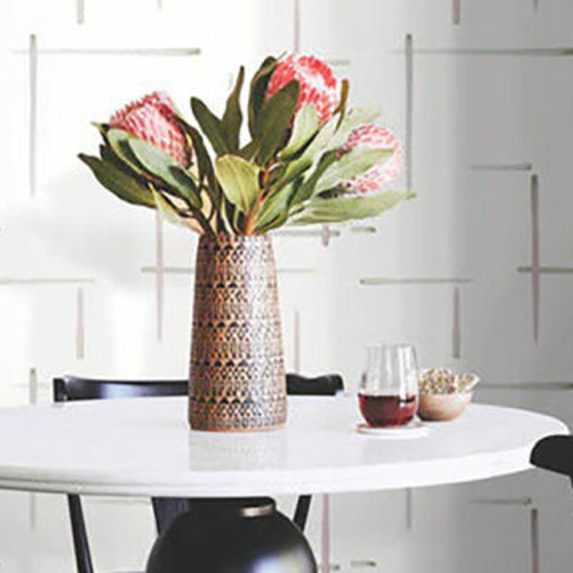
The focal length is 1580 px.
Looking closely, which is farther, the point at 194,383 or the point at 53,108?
the point at 53,108

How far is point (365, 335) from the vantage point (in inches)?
129

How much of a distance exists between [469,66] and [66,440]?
153cm

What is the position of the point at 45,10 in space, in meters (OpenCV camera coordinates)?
(-0.49, -0.56, 3.23)

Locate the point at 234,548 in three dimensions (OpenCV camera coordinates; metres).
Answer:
(-0.07, 0.37, 2.20)

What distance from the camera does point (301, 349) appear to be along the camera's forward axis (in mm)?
3273

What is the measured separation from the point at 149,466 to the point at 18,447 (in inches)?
10.3

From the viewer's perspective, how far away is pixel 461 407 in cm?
233

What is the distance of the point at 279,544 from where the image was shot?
7.32 ft

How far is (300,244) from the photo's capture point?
327 centimetres

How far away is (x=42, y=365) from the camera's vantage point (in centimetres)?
321

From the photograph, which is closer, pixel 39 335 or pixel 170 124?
pixel 170 124

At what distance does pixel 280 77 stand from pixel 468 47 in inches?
49.5

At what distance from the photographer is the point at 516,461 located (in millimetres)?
1958

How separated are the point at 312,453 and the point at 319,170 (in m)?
0.41

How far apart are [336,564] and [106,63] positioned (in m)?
1.13

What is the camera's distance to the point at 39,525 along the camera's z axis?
3.21 meters

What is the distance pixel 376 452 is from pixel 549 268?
1.41 metres

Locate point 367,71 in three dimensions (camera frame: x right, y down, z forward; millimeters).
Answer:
(166, -442, 3282)

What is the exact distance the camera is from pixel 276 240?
326cm

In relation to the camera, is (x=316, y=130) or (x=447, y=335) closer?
(x=316, y=130)
